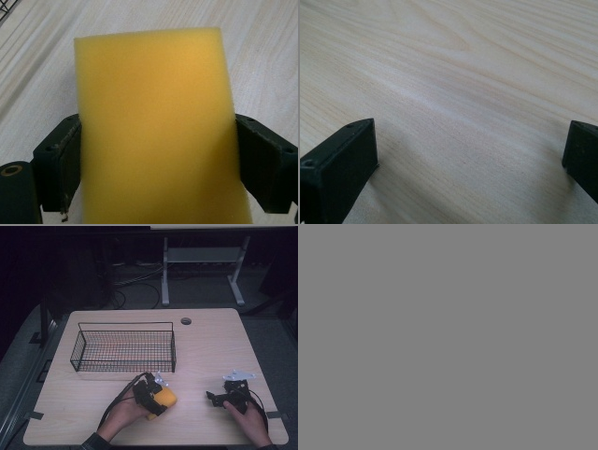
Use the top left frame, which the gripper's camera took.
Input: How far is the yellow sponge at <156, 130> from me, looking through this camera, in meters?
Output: 0.079
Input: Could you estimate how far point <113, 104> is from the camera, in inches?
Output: 3.1
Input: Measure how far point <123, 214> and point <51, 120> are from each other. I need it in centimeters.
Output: 7.4
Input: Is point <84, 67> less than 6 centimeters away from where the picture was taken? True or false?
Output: False.
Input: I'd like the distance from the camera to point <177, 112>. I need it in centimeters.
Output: 7.9
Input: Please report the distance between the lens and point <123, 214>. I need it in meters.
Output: 0.077
